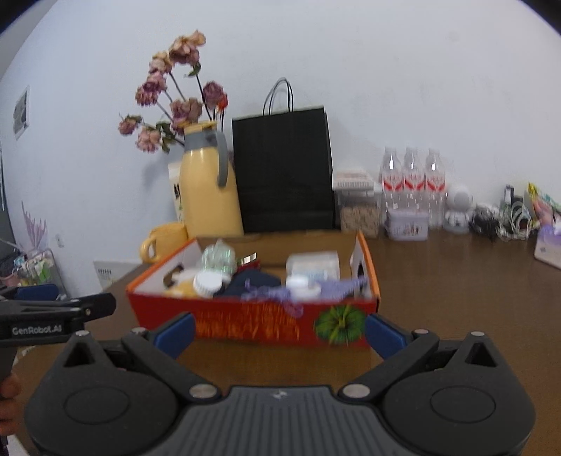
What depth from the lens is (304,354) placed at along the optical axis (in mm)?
286

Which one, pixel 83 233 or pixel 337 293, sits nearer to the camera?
pixel 337 293

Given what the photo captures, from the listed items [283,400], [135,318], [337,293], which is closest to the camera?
[283,400]

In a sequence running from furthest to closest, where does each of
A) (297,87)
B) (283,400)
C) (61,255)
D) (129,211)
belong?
(61,255) → (129,211) → (297,87) → (283,400)

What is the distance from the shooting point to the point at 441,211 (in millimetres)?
629

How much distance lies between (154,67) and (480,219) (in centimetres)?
96.5

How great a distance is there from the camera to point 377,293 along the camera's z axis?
0.260m

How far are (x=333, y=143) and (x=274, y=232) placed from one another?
0.303 metres

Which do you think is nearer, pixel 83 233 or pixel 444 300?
pixel 444 300

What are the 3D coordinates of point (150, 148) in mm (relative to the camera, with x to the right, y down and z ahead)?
(-340, -273, 582)

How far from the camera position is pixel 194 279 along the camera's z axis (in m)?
0.357

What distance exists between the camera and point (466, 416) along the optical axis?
0.038 meters

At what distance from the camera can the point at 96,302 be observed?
0.159m

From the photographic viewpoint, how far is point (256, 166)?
2.153ft

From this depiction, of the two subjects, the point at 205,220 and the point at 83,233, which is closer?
the point at 205,220

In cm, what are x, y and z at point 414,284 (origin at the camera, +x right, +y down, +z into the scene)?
(22.5, 5.3, 39.7)

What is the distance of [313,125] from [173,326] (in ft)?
1.915

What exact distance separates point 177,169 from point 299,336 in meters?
0.573

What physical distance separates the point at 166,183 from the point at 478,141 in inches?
41.41

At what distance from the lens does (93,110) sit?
2.685ft

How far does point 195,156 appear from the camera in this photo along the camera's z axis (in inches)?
21.22

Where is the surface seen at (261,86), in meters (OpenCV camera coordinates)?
(-0.059, -0.493, 0.659)

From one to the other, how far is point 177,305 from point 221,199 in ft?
1.073
